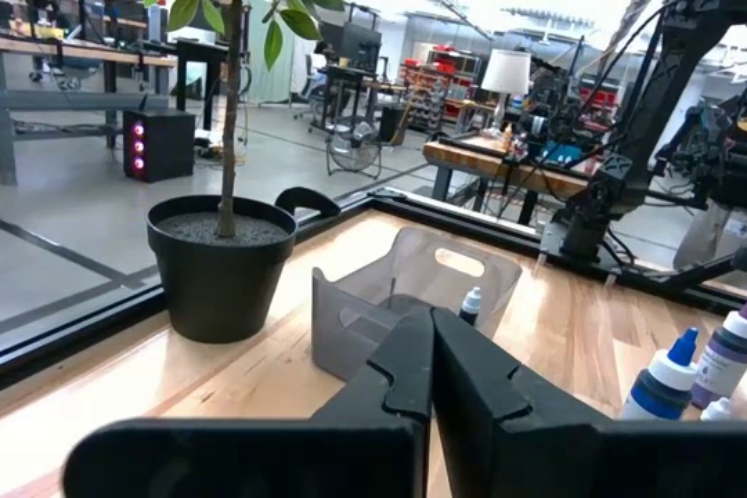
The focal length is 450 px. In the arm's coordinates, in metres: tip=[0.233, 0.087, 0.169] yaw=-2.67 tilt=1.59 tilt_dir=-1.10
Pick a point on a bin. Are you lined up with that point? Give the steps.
Bin: pixel (411, 298)
Going straight down, the gripper lands: below the image
Offset right in the image: about 0.039 m
Offset up in the image: about 0.390 m
Image right, in the arm's axes = (cos(yaw), sin(yaw)) = (cos(-2.67), sin(-2.67)) = (-0.891, -0.454)
Image up, in the arm's axes = (-sin(yaw), cos(yaw)) = (0.454, -0.891)
Move = offset right * image right + offset up * image up = 0.039 * (-0.891, -0.454) + 0.390 * (0.454, -0.891) = (0.142, -0.365) m
New position = tip + move = (0.233, 0.087) + (0.142, -0.365) = (0.375, -0.278) m
Distance to move = sqrt(0.142^2 + (-0.365)^2) = 0.392 m
Lined up (within 0.02 m)? 0.392 >= 0.02, so no
